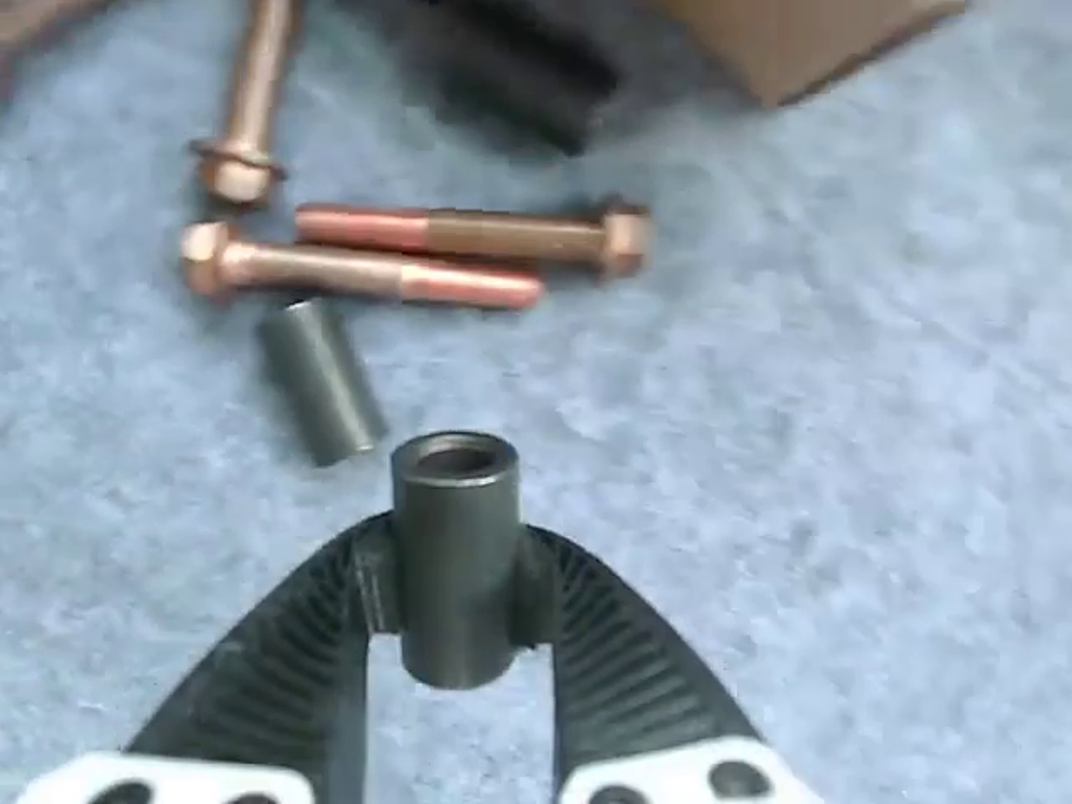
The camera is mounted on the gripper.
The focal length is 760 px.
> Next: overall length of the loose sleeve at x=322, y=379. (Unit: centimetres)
About 3.6 centimetres
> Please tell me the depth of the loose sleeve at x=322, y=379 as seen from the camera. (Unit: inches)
About 6.6 inches
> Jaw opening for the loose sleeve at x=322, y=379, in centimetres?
About 1.8 centimetres
